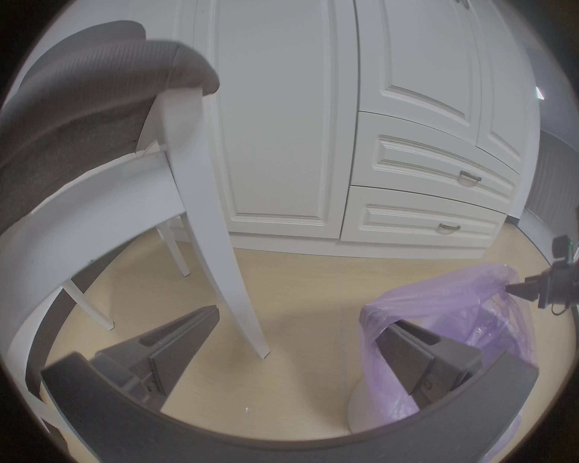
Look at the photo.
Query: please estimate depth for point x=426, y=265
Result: Close to 47.3 centimetres.
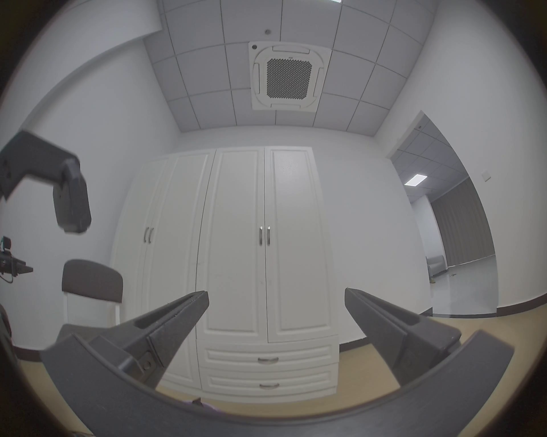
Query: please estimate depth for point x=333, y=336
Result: Close to 65.4 centimetres.
